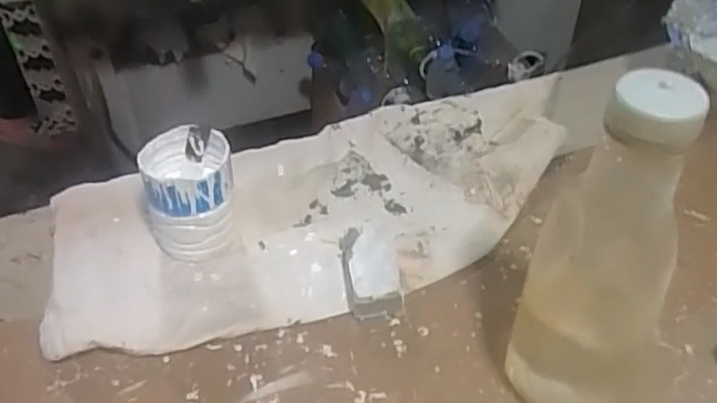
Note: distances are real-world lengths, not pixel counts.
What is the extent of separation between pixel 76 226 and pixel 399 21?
0.88 metres

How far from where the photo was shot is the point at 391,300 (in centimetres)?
47.0

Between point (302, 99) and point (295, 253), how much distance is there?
1175 mm

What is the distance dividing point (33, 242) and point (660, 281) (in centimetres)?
46.6

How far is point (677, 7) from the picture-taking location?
625mm

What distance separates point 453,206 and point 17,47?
0.85 m

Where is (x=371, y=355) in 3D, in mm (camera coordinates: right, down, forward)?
(9, 106, 457)

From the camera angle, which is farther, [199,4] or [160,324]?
[199,4]

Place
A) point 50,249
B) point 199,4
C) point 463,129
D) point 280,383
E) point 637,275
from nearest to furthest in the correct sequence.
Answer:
point 637,275, point 280,383, point 50,249, point 463,129, point 199,4

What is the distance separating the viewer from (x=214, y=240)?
0.51 metres

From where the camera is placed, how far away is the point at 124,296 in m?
0.48

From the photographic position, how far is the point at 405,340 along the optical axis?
1.523 feet

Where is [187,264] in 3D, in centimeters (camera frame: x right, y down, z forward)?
(-13.4, 4.9, 52.0)

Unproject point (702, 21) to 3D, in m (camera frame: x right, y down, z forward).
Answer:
(0.301, -0.157, 0.584)

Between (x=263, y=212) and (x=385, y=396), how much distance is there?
0.20 m

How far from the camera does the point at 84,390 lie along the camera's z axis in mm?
437

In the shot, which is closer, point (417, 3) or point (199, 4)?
point (199, 4)

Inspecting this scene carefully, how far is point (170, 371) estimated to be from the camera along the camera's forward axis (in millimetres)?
449

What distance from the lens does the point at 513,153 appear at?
2.002 ft

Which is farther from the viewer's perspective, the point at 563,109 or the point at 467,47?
the point at 467,47

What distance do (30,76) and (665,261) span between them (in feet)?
3.47

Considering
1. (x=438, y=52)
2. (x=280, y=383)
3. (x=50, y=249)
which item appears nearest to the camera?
(x=280, y=383)

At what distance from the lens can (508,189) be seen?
558 millimetres
